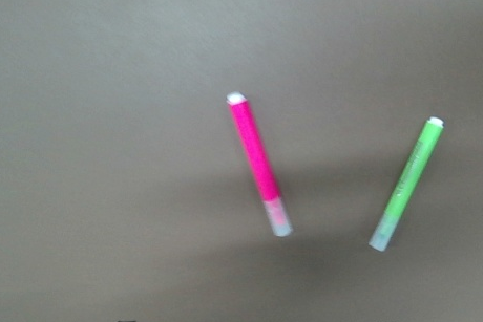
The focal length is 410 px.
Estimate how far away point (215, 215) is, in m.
0.376
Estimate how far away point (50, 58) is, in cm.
33.4
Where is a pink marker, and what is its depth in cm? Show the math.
Position in the image: (240, 110)
Edges: (234, 92), (284, 235)
Span in pixels = √((284 − 234)² + (235 − 92)²) = 151 px
Real span ≈ 13.8 cm
Depth = focal length × real span / span in pixels = 410 × 13.8 / 151 = 37.5 cm
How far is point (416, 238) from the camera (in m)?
0.398
